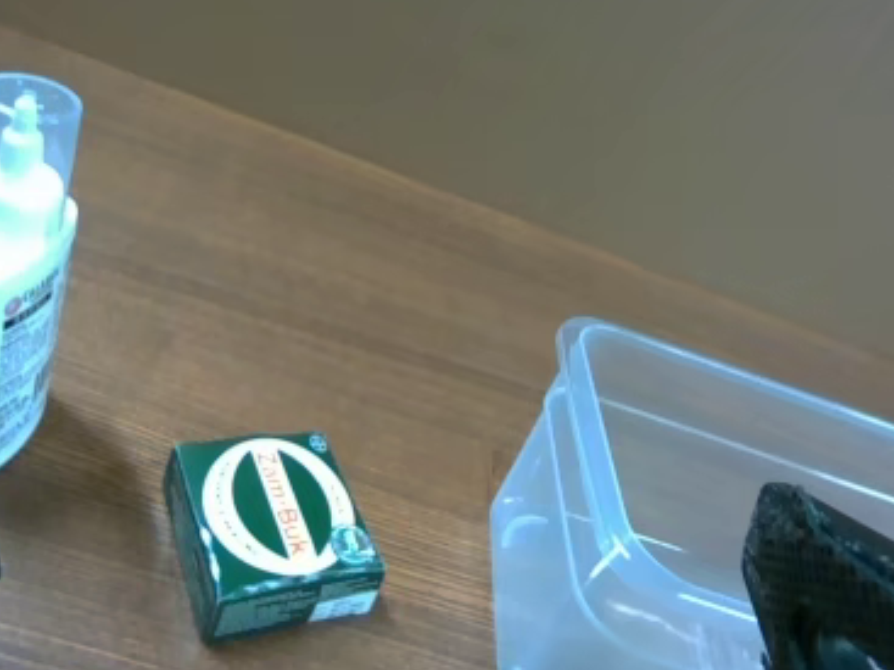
(1) Measure the width of the green Zam-Buk box seen at (281, 559) from the image. No need to be exact.
Solution: About 0.06 meters, judging by the image.
(2) Length of the straight line joining the green Zam-Buk box seen at (281, 559) and the white bottle seen at (6, 242)? No need to be exact.
Solution: 0.13 meters
(3) Tell me the distance between the camera and the white bottle seen at (6, 242). No need to be exact.
Solution: About 0.23 meters from the camera.
